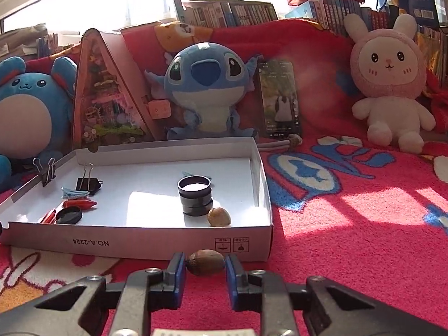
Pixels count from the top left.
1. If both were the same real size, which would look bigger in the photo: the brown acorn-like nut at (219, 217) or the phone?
the brown acorn-like nut
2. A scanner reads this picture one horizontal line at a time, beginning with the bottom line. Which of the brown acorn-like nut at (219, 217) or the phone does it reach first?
the brown acorn-like nut
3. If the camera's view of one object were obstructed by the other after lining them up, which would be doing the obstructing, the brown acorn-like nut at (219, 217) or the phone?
the brown acorn-like nut
